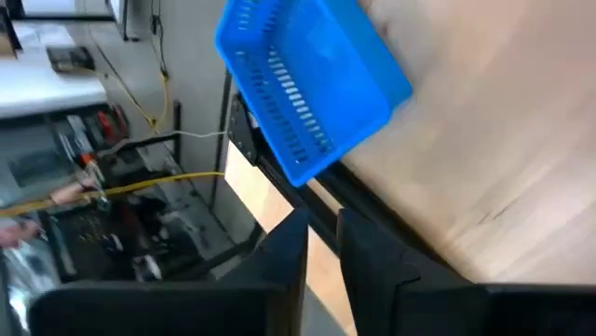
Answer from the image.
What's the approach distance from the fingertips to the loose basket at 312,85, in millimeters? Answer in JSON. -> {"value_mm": 200}
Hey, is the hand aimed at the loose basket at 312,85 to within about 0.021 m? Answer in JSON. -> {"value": false}
